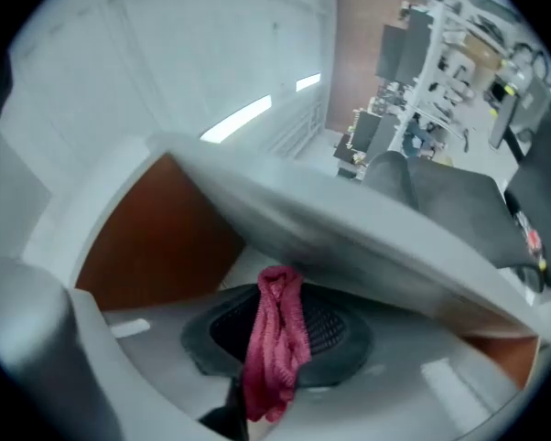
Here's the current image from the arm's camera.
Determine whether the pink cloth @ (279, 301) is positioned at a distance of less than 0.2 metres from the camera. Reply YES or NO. YES.
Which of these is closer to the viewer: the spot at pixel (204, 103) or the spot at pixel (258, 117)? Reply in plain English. Looks like the spot at pixel (204, 103).
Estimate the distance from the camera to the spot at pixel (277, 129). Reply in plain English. About 2.80 metres.
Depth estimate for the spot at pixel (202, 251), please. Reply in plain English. 0.10 metres from the camera.
